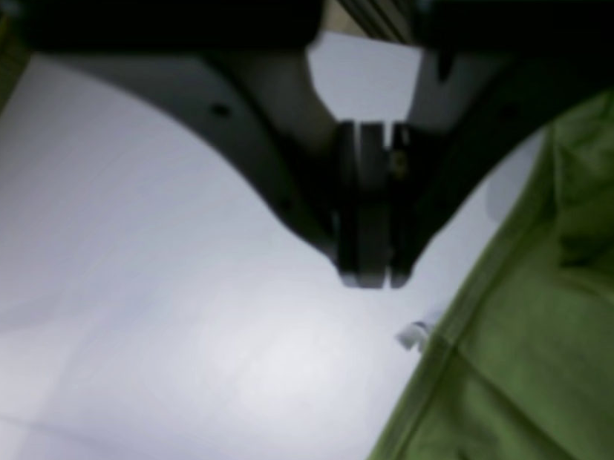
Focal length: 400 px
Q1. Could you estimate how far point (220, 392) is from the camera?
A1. 21.0 centimeters

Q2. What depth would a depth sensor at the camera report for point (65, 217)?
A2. 41.4 centimeters

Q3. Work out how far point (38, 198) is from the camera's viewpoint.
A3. 48.1 centimeters

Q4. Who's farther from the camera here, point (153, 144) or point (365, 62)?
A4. Point (153, 144)

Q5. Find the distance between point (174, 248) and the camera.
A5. 27.9 centimeters

